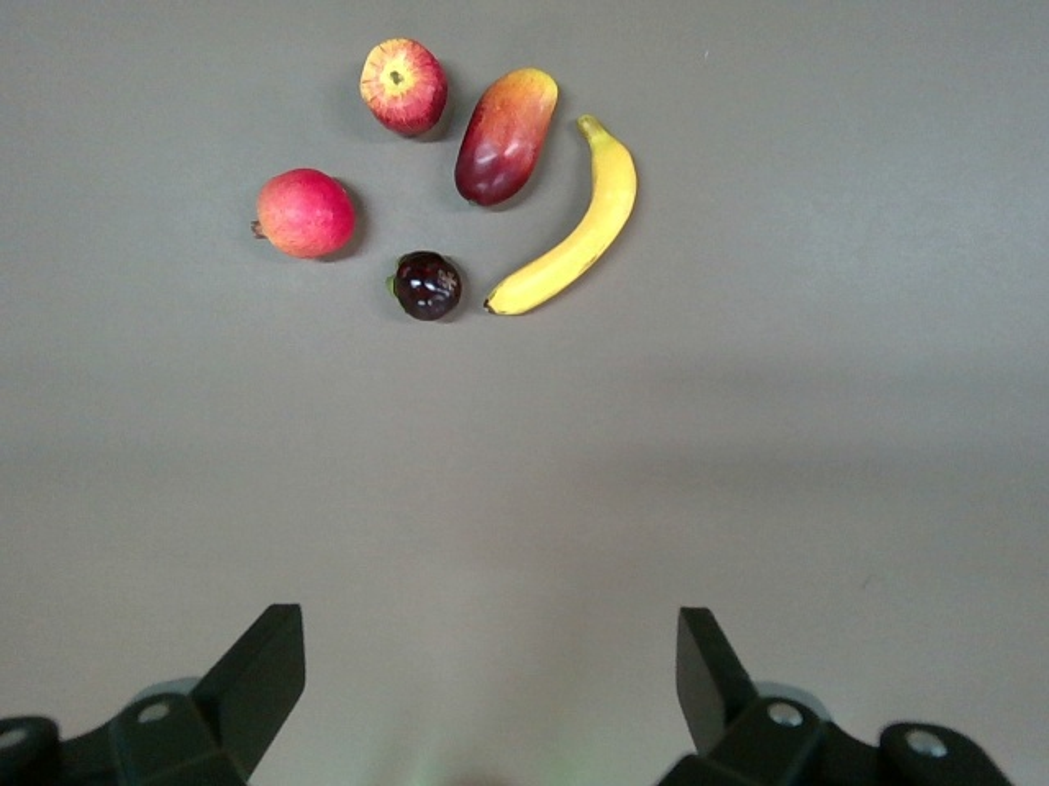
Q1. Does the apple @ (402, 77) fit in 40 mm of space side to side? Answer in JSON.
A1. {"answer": false}

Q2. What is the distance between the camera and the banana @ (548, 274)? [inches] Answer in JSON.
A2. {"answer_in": 21.9}

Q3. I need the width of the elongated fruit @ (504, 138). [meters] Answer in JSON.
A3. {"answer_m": 0.063}

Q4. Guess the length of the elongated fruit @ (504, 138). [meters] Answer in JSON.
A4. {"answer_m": 0.116}

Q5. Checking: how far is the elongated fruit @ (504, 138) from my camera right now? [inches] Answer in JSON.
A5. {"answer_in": 20.4}

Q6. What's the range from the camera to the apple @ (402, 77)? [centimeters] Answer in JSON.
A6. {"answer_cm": 50.4}

